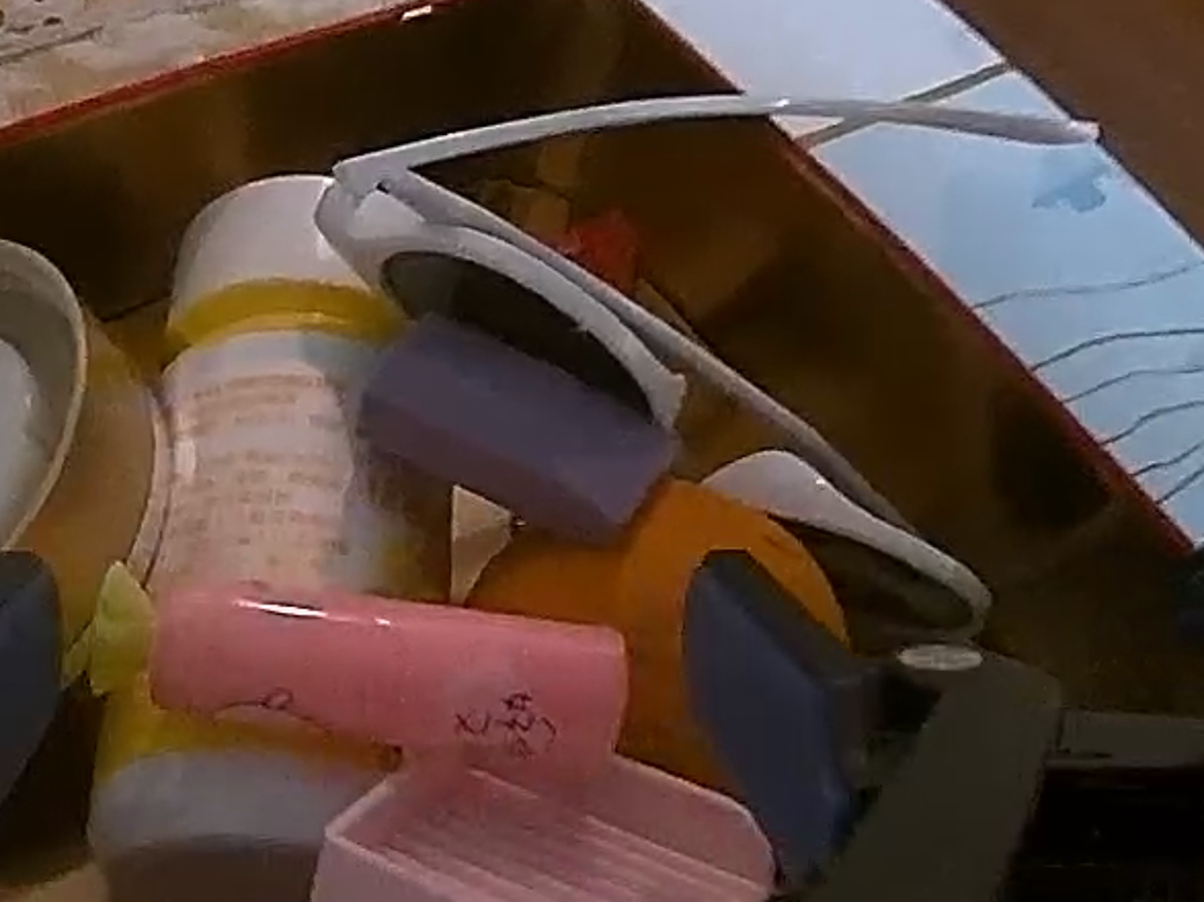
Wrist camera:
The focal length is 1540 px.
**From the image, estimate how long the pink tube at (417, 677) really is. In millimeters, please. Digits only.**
54

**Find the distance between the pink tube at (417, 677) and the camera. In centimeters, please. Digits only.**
16.4

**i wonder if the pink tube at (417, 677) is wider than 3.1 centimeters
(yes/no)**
No

